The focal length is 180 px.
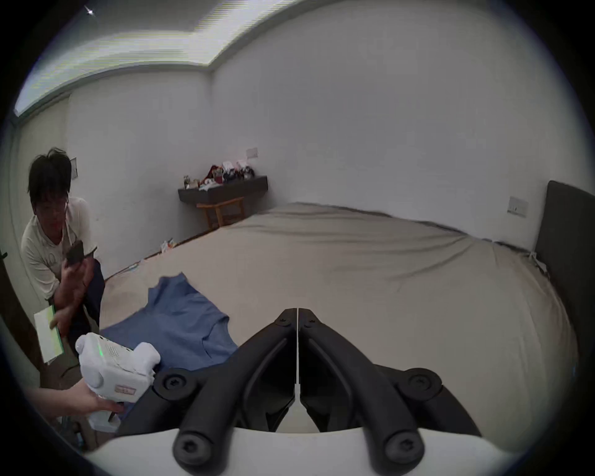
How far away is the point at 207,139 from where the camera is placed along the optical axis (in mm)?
1861

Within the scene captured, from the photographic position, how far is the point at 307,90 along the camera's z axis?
41.09 inches

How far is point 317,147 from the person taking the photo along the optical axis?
3.981ft

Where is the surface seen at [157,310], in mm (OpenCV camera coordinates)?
(-441, 228, 412)

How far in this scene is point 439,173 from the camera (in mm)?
777

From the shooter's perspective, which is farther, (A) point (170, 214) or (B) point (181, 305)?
(A) point (170, 214)

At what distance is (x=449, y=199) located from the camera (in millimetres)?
789

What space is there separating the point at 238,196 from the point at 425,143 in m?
1.424

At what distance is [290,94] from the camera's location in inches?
44.56

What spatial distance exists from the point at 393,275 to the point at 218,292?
57.4 cm

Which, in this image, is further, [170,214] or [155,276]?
[170,214]

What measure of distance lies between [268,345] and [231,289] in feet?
1.638

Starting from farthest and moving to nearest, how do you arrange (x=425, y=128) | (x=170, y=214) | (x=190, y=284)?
(x=170, y=214) → (x=425, y=128) → (x=190, y=284)

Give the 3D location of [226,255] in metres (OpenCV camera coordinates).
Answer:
(-0.310, 0.074, 0.726)

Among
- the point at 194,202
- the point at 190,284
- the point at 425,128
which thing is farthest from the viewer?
the point at 194,202

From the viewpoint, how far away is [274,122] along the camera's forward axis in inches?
52.62

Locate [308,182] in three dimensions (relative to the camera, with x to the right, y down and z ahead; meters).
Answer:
(0.092, -0.454, 1.384)

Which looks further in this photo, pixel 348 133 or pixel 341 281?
pixel 348 133

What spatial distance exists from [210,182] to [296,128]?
84.7 centimetres

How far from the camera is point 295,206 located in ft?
4.466

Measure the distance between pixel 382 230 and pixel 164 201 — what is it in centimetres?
218.7

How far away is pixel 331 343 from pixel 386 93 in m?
1.285

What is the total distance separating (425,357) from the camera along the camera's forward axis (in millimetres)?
251
